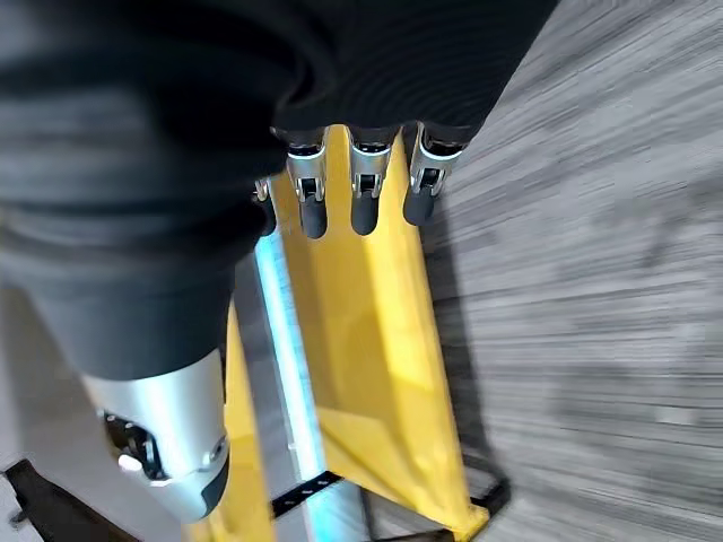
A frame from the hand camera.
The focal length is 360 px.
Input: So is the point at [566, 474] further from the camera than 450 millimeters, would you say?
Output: Yes.
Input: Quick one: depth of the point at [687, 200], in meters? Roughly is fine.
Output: 0.43 meters.
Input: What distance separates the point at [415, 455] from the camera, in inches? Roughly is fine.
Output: 24 inches.
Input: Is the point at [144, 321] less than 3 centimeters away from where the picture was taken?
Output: No.
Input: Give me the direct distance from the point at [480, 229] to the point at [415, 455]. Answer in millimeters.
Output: 414 millimeters.
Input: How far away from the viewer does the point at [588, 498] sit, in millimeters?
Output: 582 millimeters.
